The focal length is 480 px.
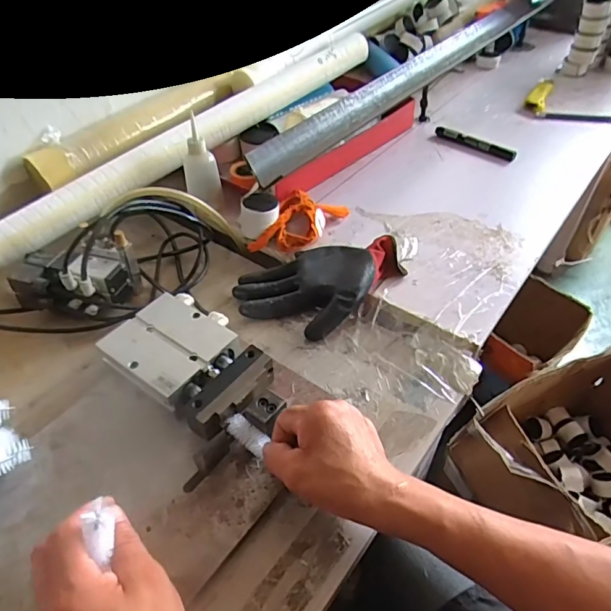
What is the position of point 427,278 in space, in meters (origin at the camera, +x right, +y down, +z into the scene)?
(0.153, -0.033, 0.600)

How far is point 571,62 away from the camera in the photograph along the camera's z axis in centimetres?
105.9

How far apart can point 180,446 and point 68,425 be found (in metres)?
0.113

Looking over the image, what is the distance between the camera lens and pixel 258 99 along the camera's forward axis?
2.535 feet

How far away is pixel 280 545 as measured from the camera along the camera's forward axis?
1.274 ft

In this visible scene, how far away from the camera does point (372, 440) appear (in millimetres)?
382

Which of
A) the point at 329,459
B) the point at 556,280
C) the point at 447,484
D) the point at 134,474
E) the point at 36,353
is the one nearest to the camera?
the point at 329,459

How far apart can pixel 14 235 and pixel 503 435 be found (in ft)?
2.798

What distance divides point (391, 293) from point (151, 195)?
0.309 meters

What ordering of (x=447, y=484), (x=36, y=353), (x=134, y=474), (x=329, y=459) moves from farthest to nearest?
(x=447, y=484)
(x=36, y=353)
(x=134, y=474)
(x=329, y=459)

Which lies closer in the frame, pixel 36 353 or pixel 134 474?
pixel 134 474

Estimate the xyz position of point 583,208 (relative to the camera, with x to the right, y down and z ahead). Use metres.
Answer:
(0.918, -0.318, 1.585)

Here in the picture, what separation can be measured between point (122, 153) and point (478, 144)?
56.9 cm

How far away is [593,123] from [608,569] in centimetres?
86.1

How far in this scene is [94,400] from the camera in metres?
0.491

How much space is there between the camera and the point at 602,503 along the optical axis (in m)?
0.963

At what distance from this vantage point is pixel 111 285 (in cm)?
56.8

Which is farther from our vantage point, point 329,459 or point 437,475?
point 437,475

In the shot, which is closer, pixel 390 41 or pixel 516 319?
pixel 390 41

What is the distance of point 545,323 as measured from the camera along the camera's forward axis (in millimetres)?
1251

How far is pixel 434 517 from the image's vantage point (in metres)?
0.327

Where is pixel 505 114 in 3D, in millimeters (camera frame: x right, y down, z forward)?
(377, -359, 918)

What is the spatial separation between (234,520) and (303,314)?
0.844 feet
